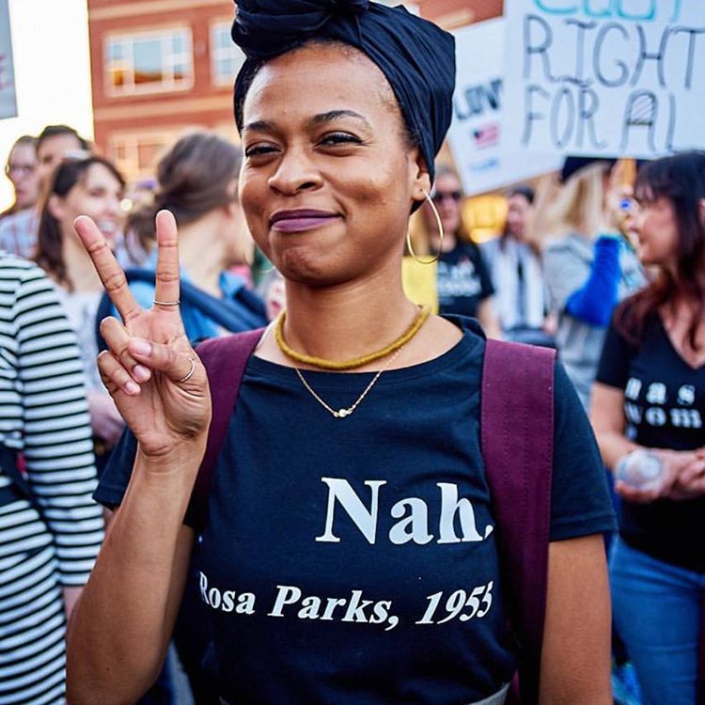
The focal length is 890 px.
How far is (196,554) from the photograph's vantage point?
159 centimetres

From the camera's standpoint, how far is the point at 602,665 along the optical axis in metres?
1.56

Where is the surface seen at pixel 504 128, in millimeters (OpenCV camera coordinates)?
(536, -792, 3152)

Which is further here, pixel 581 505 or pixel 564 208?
pixel 564 208

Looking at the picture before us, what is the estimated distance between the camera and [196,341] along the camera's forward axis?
183cm

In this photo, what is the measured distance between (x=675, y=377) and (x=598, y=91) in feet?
3.47

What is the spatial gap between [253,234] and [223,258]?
1.86m

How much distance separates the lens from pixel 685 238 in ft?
9.36

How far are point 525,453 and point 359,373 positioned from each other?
323mm

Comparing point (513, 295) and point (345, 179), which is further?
point (513, 295)

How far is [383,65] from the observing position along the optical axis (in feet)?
4.90

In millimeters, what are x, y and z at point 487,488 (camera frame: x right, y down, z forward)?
(226, 227, 1494)

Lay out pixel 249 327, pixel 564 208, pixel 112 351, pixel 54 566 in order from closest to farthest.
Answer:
pixel 112 351 < pixel 54 566 < pixel 249 327 < pixel 564 208

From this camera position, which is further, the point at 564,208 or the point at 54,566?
the point at 564,208

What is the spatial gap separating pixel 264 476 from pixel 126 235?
3.06 metres

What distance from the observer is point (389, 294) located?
65.3 inches

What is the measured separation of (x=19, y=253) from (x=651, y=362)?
331 cm

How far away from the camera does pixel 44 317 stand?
79.3 inches

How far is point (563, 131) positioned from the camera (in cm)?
314

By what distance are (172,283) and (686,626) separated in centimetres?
201

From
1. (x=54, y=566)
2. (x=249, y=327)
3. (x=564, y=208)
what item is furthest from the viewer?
(x=564, y=208)

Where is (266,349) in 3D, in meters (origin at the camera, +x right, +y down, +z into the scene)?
(-0.16, -0.01, 1.67)

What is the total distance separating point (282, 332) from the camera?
171 cm
